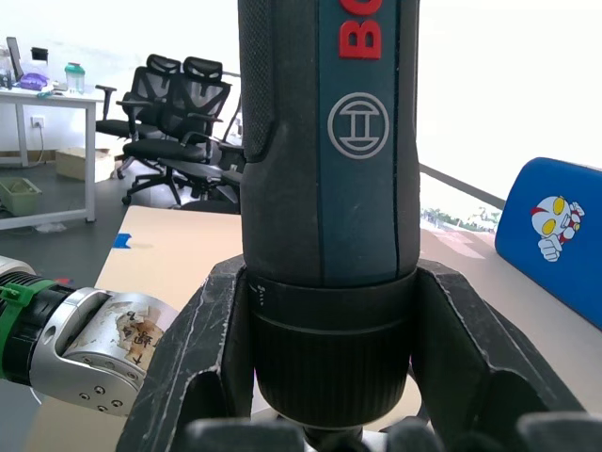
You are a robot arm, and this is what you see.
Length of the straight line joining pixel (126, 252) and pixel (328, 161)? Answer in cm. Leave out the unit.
42.8
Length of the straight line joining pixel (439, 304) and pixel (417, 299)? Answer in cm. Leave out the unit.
1.0
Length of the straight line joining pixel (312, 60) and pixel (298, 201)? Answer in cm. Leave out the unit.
2.5
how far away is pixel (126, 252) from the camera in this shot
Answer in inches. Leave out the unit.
17.1
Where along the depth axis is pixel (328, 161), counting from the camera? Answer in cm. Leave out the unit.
6.7
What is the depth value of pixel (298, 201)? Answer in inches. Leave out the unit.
2.7
